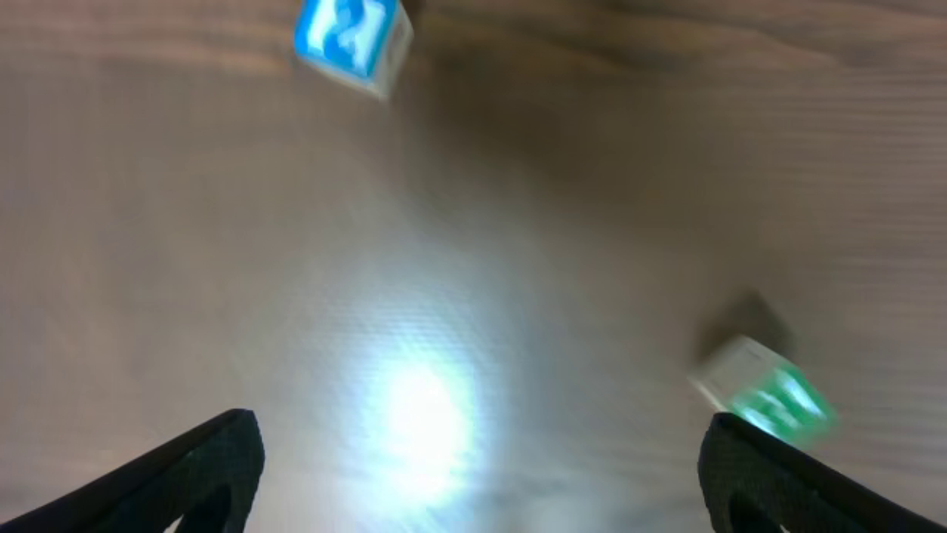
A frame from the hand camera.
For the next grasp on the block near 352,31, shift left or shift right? Left
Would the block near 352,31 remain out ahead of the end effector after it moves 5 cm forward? Yes
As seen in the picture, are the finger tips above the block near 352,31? No
